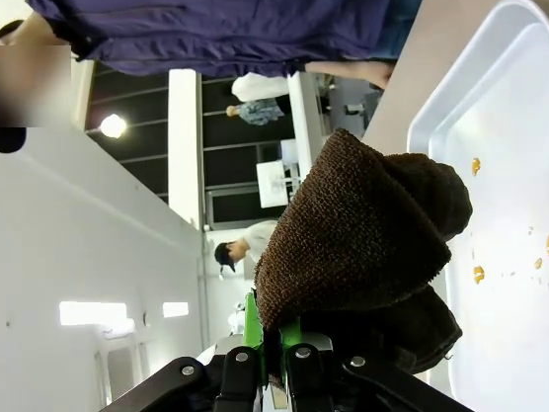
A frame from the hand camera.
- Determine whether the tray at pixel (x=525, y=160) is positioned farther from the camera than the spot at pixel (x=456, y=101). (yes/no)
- no
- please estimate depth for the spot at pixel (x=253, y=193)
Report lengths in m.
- 6.21m
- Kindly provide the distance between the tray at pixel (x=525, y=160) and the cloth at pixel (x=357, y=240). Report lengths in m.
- 0.22m
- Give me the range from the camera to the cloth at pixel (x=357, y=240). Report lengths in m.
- 0.11m
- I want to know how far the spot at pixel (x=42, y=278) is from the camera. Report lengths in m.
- 2.02m
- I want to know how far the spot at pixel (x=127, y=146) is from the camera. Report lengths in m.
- 5.57m
